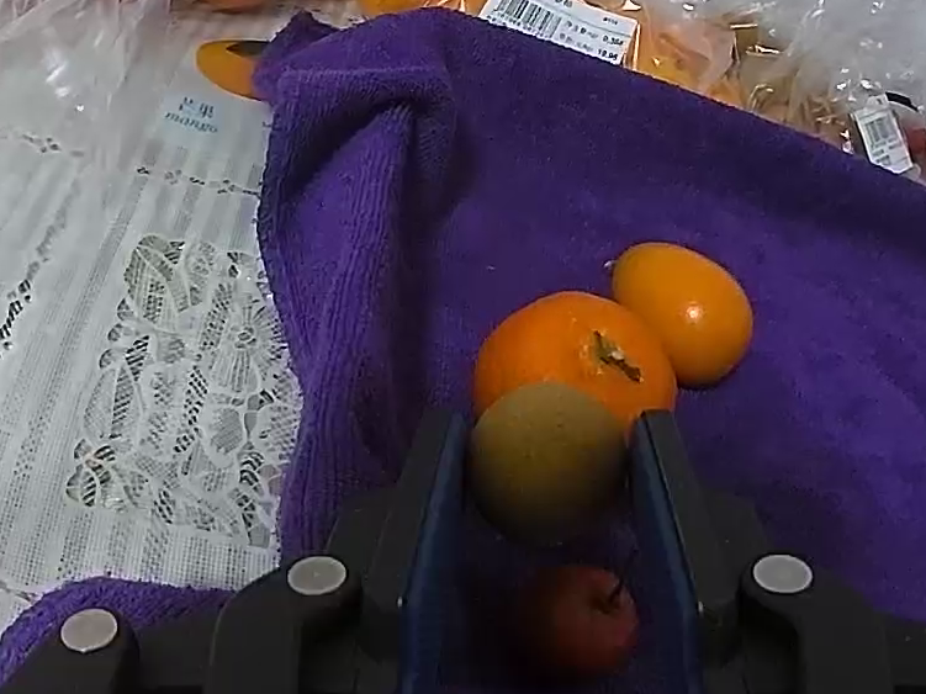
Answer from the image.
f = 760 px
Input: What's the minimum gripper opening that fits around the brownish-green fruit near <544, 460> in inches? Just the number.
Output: 1.0
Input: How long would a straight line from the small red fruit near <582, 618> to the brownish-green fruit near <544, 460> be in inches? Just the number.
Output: 1.3
